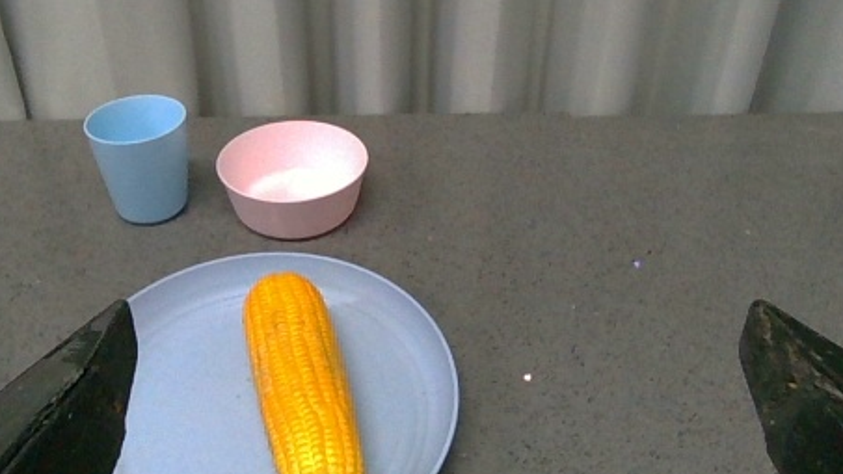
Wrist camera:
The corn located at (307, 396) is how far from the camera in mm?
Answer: 375 mm.
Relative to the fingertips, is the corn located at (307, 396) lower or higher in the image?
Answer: Lower.
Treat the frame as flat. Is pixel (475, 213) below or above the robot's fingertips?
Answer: Above.
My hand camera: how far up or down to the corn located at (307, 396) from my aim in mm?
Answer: Down by 225 mm.
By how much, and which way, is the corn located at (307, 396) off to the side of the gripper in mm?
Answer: Left by 36 mm.
